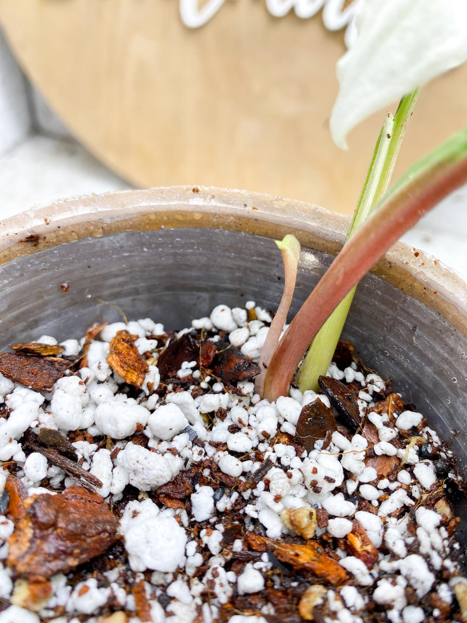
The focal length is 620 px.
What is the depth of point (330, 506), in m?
0.105
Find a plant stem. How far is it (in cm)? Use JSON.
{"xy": [360, 215], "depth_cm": 11.1}
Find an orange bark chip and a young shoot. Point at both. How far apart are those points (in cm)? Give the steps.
Orange bark chip: at (127, 359), depth ~ 12.4 cm
Young shoot: at (283, 307), depth ~ 11.3 cm
Offset across the image ~ 3.2 cm
Depth offset = 12.4 - 11.3 = 1.1 cm
Straight-line distance = sqrt(offset across the image**2 + depth offset**2) = sqrt(3.2**2 + 1.1**2) = 3.4 cm
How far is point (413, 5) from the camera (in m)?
0.077
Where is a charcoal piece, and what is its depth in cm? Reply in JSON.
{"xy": [340, 400], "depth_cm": 11.8}
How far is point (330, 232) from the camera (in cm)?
12.1
